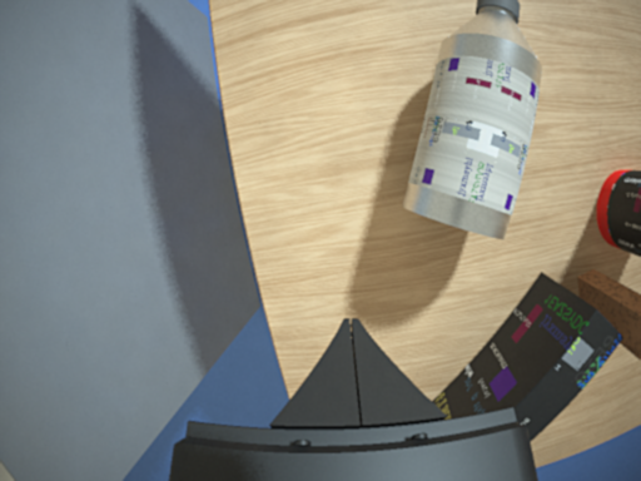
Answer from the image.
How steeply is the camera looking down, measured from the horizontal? ~75°
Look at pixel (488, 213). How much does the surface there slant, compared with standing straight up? ~75°
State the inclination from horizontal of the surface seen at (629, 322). ~90°
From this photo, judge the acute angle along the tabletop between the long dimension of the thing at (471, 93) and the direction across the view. ~76°
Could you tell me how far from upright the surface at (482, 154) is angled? ~83°
